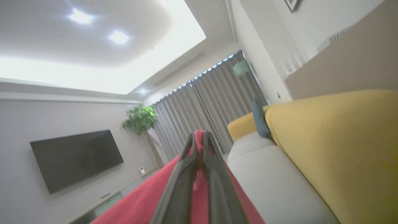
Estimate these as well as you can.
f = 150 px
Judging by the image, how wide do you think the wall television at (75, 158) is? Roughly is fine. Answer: It's about 72 cm across.
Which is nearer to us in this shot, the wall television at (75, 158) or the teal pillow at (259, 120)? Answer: It's the teal pillow.
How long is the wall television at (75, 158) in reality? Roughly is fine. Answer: close to 121 cm
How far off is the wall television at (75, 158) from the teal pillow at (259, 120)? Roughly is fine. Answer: I get 268 cm.
